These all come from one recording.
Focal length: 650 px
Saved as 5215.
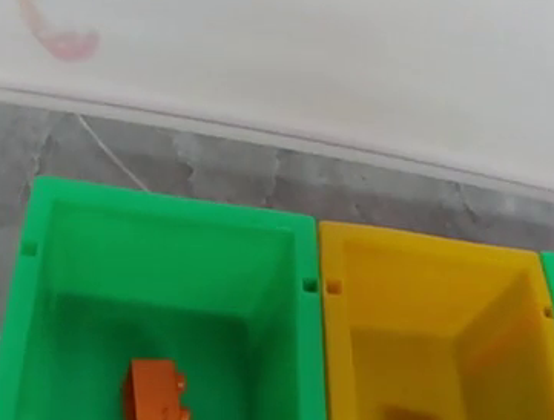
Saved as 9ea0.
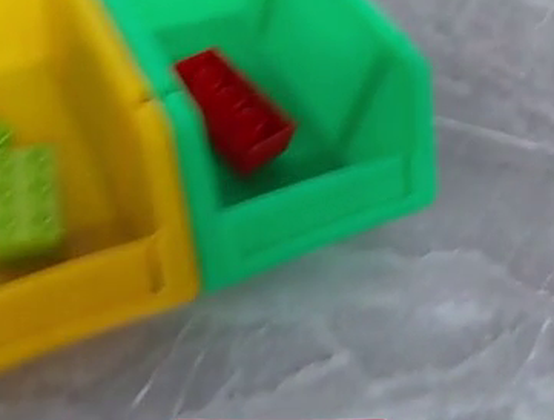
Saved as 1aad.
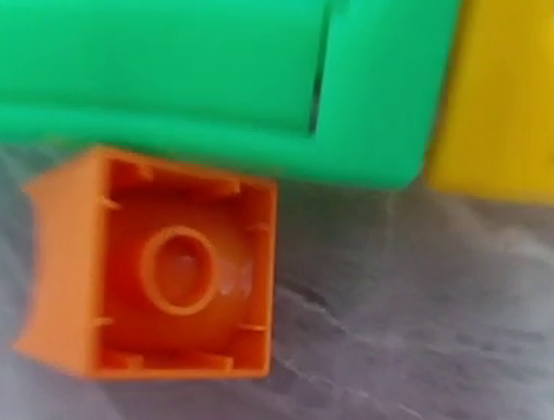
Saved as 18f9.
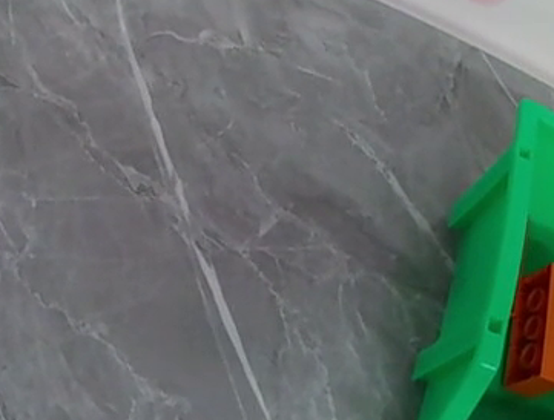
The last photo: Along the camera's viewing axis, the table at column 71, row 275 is 29 cm out.
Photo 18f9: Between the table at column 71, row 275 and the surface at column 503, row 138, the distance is 27 cm.
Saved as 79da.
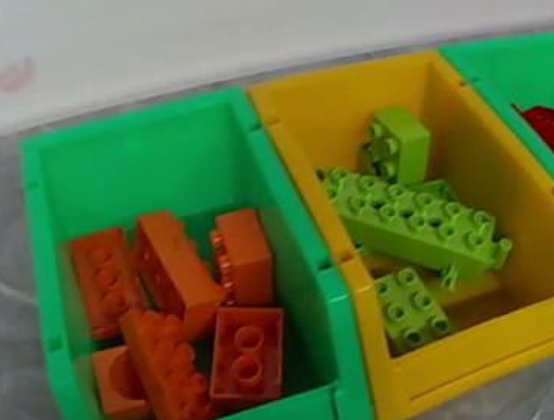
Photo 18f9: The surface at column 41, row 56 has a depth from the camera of 34 cm.
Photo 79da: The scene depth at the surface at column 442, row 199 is 34 cm.
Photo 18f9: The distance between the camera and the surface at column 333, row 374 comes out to 30 cm.
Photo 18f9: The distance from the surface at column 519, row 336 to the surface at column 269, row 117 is 18 cm.
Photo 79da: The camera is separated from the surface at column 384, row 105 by 37 cm.
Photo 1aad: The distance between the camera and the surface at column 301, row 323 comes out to 12 cm.
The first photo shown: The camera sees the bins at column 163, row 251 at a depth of 28 cm.
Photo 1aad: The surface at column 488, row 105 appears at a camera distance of 8 cm.
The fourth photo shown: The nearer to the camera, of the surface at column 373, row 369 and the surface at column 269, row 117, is the surface at column 373, row 369.
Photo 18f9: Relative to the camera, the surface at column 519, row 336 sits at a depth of 32 cm.
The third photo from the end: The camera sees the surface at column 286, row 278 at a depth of 12 cm.
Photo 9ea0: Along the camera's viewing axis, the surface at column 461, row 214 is 33 cm out.
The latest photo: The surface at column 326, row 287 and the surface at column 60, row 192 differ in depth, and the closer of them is the surface at column 326, row 287.
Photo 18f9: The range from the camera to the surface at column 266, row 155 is 34 cm.
